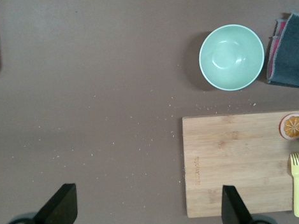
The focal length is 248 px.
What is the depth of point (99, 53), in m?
0.49
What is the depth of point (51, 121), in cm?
52.2
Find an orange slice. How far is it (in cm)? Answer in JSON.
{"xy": [293, 126], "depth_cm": 51.5}
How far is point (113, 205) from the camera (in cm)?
56.6
